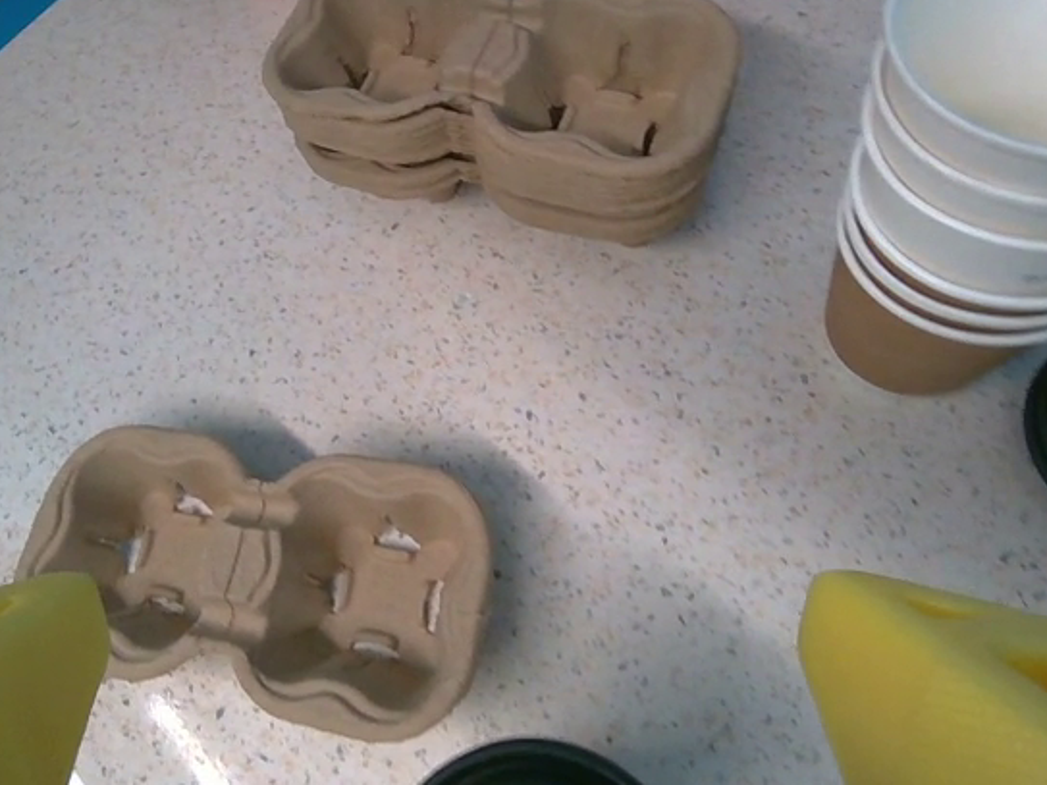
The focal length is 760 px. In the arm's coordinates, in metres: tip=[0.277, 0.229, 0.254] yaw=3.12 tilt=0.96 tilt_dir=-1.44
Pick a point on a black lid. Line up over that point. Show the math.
Black lid: pixel (494, 757)
Where the gripper would land: (577, 692)
Gap right in the image ~ -0.017 m
Gap up in the image ~ -0.019 m
Image right, in the arm's axes = (cos(yaw), sin(yaw)) = (cos(3.12), sin(3.12)) = (-1.000, 0.022)
Image up, in the arm's axes = (-sin(yaw), cos(yaw)) = (-0.022, -1.000)
Move = gap right * image right + gap up * image up = -0.017 * (-1.000, 0.022) + (-0.019) * (-0.022, -1.000) = (0.017, 0.019) m
New position = tip + move = (0.277, 0.229) + (0.017, 0.019) = (0.294, 0.248) m
Distance to move = sqrt(0.017**2 + 0.019**2) = 0.025 m
Lined up already (within 0.02 m)? 0.025 >= 0.02, so no
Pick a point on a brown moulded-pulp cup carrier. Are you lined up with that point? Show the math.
Brown moulded-pulp cup carrier: pixel (575, 99)
Where the gripper would land: (577, 692)
Gap right in the image ~ 0.026 m
Gap up in the image ~ 0.256 m
Image right, in the arm's axes = (cos(yaw), sin(yaw)) = (cos(3.12), sin(3.12)) = (-1.000, 0.022)
Image up, in the arm's axes = (-sin(yaw), cos(yaw)) = (-0.022, -1.000)
Move = gap right * image right + gap up * image up = 0.026 * (-1.000, 0.022) + 0.256 * (-0.022, -1.000) = (-0.032, -0.255) m
New position = tip + move = (0.277, 0.229) + (-0.032, -0.255) = (0.245, -0.026) m
Distance to move = sqrt((-0.032)**2 + (-0.255)**2) = 0.257 m
Lined up (within 0.02 m)? 0.257 >= 0.02, so no
